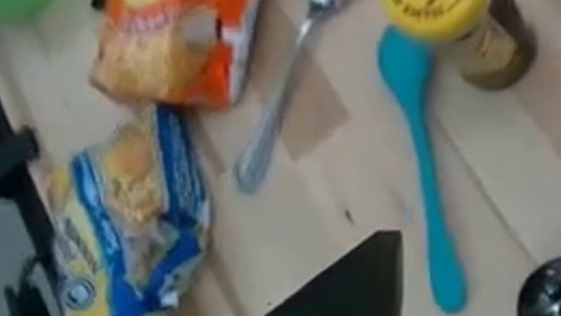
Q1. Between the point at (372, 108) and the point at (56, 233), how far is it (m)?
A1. Looks like 0.213 m.

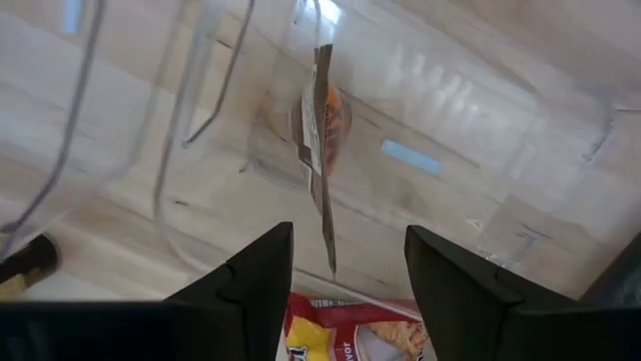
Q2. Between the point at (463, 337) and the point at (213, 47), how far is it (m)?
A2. Looks like 0.211 m.

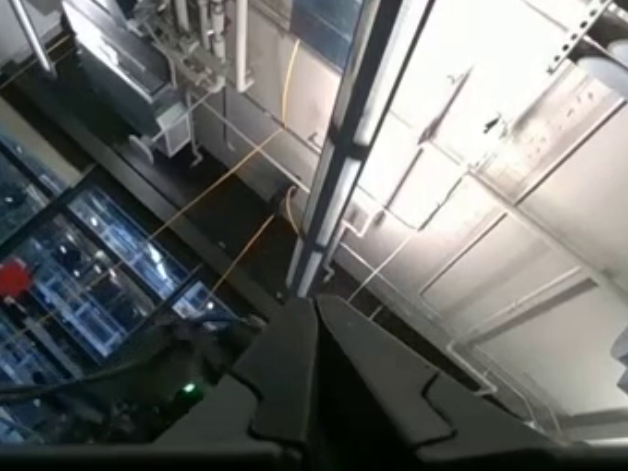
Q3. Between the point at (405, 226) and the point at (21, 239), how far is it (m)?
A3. Looks like 2.905 m.

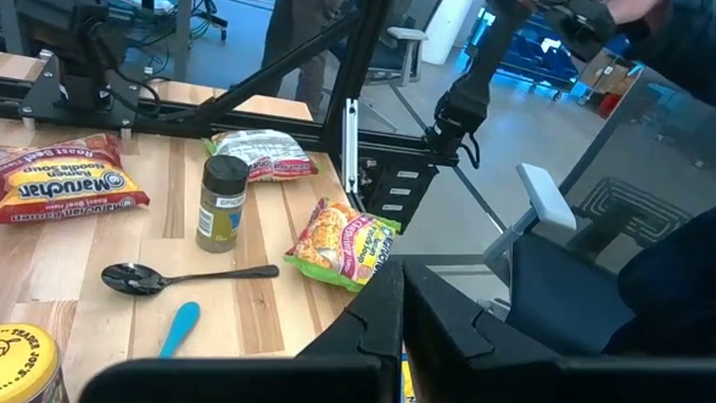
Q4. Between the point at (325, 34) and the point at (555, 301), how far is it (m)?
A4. Looks like 0.871 m.

